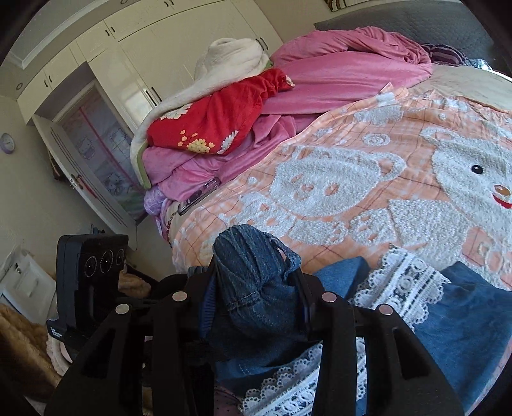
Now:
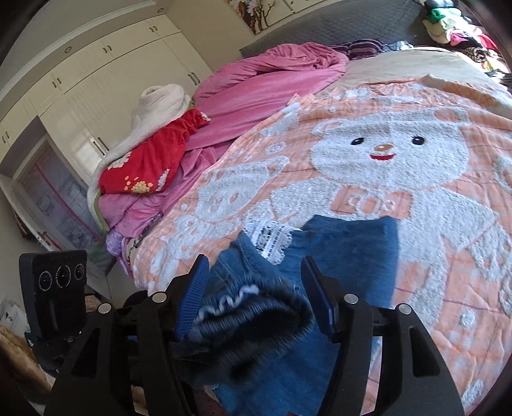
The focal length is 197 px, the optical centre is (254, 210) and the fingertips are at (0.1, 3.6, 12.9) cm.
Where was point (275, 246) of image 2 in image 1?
[419, 297]
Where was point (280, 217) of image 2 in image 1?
[406, 243]
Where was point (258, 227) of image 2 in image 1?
[403, 264]
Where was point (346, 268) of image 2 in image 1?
[479, 342]
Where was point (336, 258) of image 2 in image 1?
[473, 327]
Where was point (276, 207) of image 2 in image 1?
[399, 226]
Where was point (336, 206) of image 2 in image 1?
[467, 251]
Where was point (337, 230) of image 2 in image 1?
[485, 295]
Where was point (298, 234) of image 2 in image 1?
[448, 288]
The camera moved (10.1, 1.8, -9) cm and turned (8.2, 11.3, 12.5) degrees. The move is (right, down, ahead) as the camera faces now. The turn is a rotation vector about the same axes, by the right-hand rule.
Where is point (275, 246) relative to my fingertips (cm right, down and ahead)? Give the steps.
Same point in image 1: (419, 297)
Lens distortion: too large to triangulate
Estimated depth ≈ 20.3 cm
Right of the camera = (x - centre x) · depth / focal length = (275 - 254) · 20.3 / 197 = 2.2 cm
Down from the camera = (y - centre y) · depth / focal length = (246 - 210) · 20.3 / 197 = 3.7 cm
Offset = (right, down, depth) - fingertips = (2.2, 3.7, 20.3) - (0.1, 3.6, 12.9) = (2.1, 0.1, 7.4) cm
Would the fingertips close on that exact spot? no
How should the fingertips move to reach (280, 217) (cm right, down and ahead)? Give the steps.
Same point in image 1: (406, 243)
Lens distortion: too large to triangulate
Estimated depth ≈ 28.3 cm
Right of the camera = (x - centre x) · depth / focal length = (280 - 254) · 28.3 / 197 = 3.7 cm
Down from the camera = (y - centre y) · depth / focal length = (217 - 210) · 28.3 / 197 = 1.0 cm
Offset = (right, down, depth) - fingertips = (3.7, 1.0, 28.3) - (0.1, 3.6, 12.9) = (3.6, -2.6, 15.4) cm
Would the fingertips close on that exact spot? no
